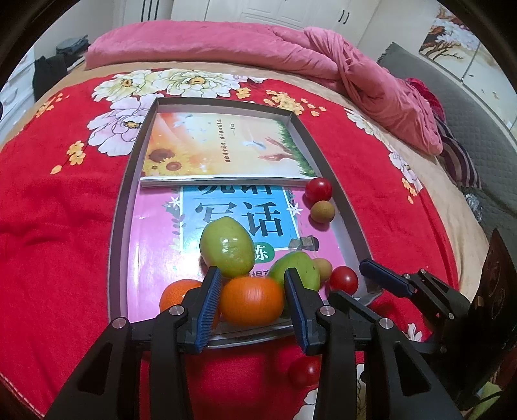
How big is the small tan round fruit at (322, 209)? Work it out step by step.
Physical span ≈ 2.5 cm
Opposite edges: (322, 200), (322, 223)
Span in the image = 223 - 200 = 23 px
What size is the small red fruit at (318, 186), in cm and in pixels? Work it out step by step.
Physical span ≈ 2.7 cm
Opposite edges: (318, 177), (318, 201)
Span in the image = 201 - 177 = 24 px
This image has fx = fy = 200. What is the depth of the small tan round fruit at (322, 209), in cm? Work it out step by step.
Depth = focal length · physical span / span in the image = 200 · 2.5 / 23 = 21.7 cm
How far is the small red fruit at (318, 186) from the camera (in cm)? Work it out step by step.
Depth = focal length · physical span / span in the image = 200 · 2.7 / 24 = 22.5 cm
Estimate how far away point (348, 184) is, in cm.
26.7
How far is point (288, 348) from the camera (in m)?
0.142
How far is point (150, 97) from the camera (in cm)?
26.0
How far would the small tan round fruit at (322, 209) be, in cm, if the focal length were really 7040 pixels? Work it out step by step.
Depth = focal length · physical span / span in the image = 7040 · 2.5 / 23 = 765.2 cm
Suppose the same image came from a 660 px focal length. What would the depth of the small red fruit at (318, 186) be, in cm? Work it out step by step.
Depth = focal length · physical span / span in the image = 660 · 2.7 / 24 = 74.3 cm
